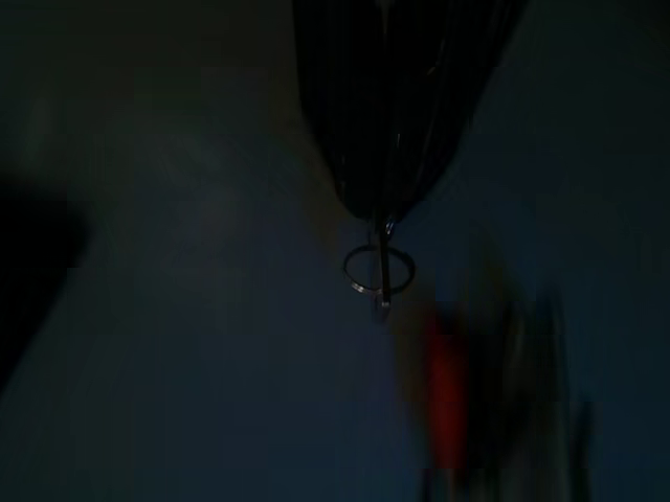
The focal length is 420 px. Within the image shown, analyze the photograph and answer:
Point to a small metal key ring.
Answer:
(377,270)

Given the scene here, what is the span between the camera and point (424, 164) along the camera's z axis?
0.268ft
